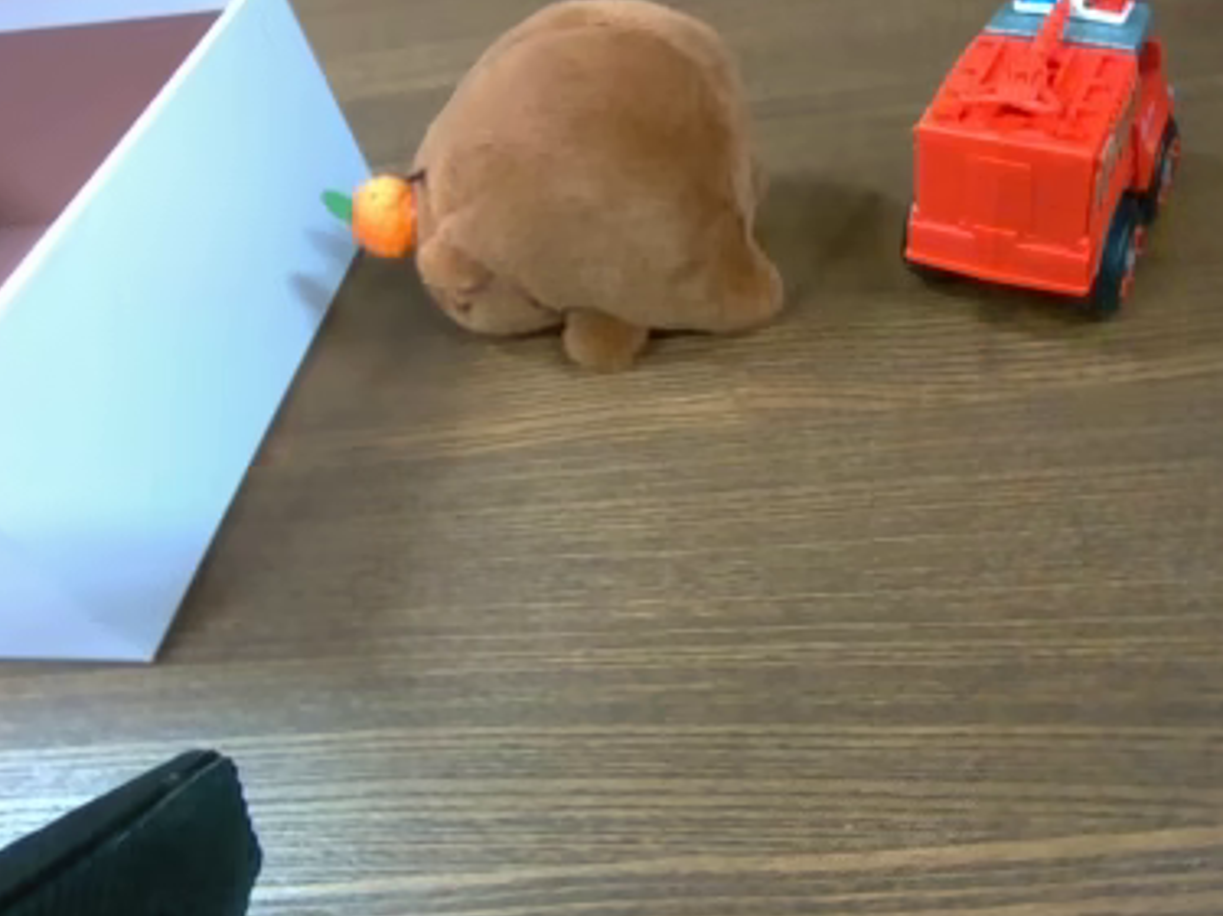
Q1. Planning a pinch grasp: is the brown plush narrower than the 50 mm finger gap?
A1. no

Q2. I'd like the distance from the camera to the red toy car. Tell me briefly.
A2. I'd estimate 252 mm.

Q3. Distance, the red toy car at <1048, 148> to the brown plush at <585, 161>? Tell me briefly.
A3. 114 mm

